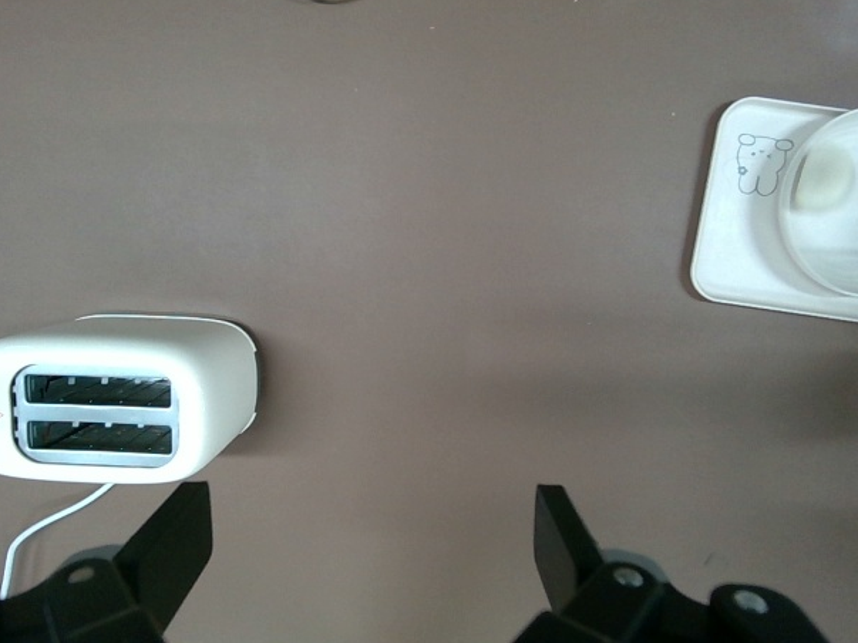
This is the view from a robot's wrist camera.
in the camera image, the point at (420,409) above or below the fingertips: above
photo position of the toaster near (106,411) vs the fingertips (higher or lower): higher
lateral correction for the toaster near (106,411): 26.4 centimetres to the left
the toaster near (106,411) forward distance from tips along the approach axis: 32.9 centimetres
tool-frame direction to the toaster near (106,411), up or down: down
